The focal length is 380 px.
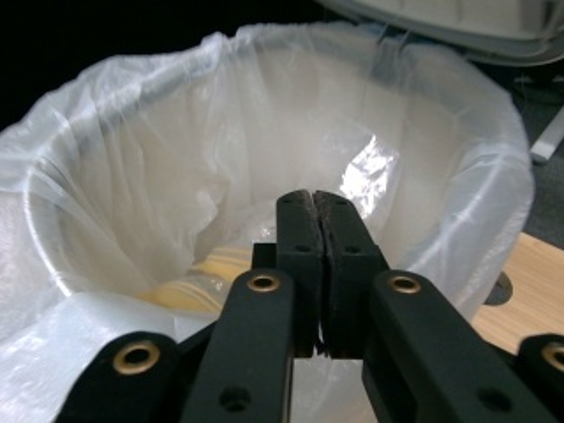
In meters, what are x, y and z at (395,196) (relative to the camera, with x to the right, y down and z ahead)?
(0.073, -0.010, 0.247)

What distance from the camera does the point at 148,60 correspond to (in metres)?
0.236

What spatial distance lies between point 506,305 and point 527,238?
0.092m

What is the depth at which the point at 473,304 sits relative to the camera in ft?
0.584

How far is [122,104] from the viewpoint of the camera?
213 millimetres

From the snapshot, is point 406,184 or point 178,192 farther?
point 178,192

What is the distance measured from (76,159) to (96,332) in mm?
114

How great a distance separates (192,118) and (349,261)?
0.193 metres

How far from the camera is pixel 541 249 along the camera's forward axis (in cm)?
40.2

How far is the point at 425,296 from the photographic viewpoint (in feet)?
0.225

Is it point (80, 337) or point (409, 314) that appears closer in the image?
point (409, 314)

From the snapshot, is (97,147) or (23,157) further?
(97,147)

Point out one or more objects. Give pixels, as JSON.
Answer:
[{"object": "clear liner", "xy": [171, 177]}]

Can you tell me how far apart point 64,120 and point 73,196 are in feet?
0.142

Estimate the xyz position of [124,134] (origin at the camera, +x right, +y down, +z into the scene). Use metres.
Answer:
(-0.090, -0.044, 0.216)

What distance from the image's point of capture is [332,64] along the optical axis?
24.6cm

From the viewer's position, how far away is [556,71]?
1.578 meters

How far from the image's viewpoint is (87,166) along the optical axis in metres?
0.201
